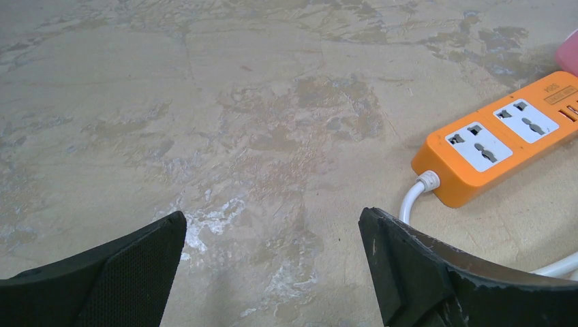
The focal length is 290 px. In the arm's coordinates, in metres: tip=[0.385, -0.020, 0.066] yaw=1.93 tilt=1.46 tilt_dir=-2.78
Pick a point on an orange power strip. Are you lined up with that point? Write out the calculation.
Orange power strip: pixel (484, 146)
Spot straight below the gripper: (282, 250)
Gap right in the image ≈ 0.140 m
Gap up in the image ≈ 0.061 m
Image right, in the arm's axes = (cos(yaw), sin(yaw)) = (cos(1.93), sin(1.93)) = (-0.352, 0.936)
Image up, in the arm's axes = (-sin(yaw), cos(yaw)) = (-0.936, -0.352)
Move = gap right × image right + gap up × image up = 0.140 × (-0.352, 0.936) + 0.061 × (-0.936, -0.352) = (-0.106, 0.110) m
New position = tip + move = (0.385, -0.020) + (-0.106, 0.110) = (0.279, 0.090) m
Distance to move = √((-0.106)² + 0.110²) = 0.153 m
Lined up (within 0.02 m)? 0.153 ≥ 0.02, so no
